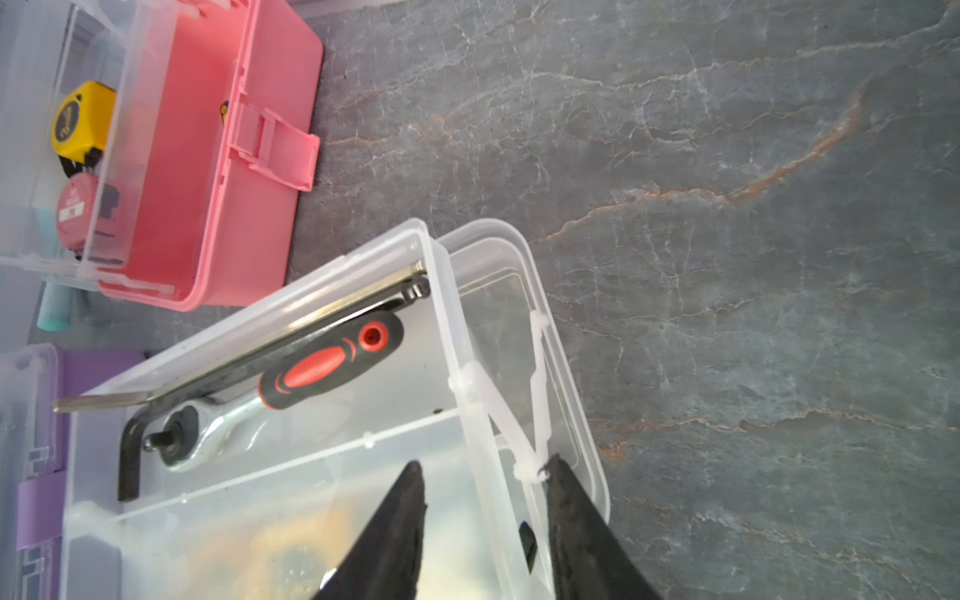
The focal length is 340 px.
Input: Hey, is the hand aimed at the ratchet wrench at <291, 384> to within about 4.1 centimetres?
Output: Nope.
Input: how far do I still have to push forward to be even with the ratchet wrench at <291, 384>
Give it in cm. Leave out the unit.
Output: 7.0
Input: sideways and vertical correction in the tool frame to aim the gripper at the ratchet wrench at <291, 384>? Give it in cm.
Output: left by 9.7, down by 2.7
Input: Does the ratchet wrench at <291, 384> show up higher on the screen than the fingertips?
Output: Yep.
